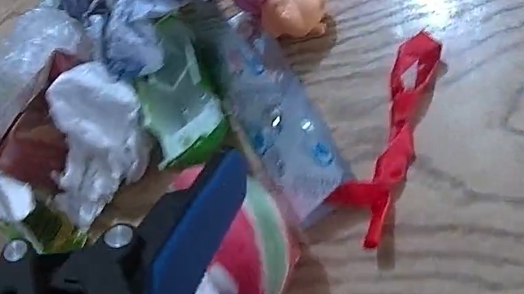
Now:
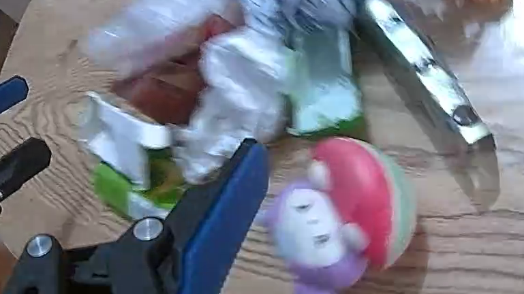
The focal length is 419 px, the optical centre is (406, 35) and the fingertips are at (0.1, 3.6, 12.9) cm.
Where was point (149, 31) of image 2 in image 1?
[15, 81]
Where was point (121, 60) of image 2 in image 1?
out of view
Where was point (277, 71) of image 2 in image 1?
[127, 101]
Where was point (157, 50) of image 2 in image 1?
[21, 100]
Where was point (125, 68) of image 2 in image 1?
out of view
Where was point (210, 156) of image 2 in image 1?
[91, 201]
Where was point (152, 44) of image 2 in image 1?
[17, 95]
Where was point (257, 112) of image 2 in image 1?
[116, 148]
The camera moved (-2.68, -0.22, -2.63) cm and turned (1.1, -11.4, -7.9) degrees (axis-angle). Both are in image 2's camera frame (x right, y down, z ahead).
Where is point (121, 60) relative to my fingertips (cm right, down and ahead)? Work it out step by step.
Match in image 1: out of view, so can't triangulate
Estimated depth ≈ 21.1 cm
Right of the camera ≈ -17.3 cm
Down from the camera ≈ 1.5 cm
Offset = (right, down, depth) − fingertips = (-17.3, 1.5, 21.1) − (0.1, 3.6, 12.9) = (-17.4, -2.1, 8.2) cm
If I closed now, would that point be between the fingertips? no
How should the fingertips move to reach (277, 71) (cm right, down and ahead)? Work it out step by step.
Match in image 1: (127, 101)
Lens distortion: too large to triangulate
Estimated depth ≈ 19.5 cm
Right of the camera ≈ -6.2 cm
Down from the camera ≈ 1.8 cm
Offset = (right, down, depth) − fingertips = (-6.2, 1.8, 19.5) − (0.1, 3.6, 12.9) = (-6.3, -1.8, 6.6) cm
If I closed now, would that point be between the fingertips? no
